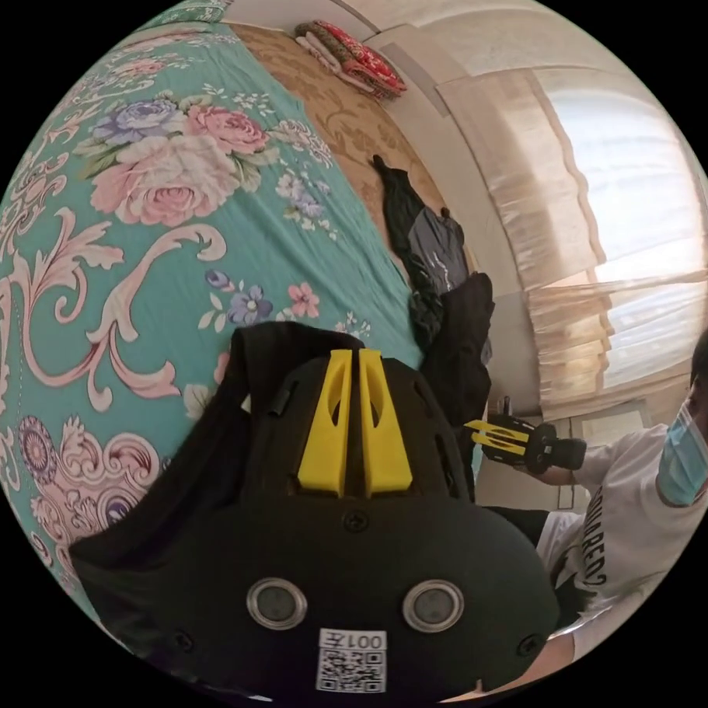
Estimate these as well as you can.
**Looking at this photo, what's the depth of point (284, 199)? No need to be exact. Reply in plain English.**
I'd say 23 cm.

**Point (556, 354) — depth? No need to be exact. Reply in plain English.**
Maybe 127 cm.

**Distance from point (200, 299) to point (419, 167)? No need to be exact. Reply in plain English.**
About 112 cm.

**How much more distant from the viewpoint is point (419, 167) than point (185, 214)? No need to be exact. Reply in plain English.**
Approximately 64 cm.

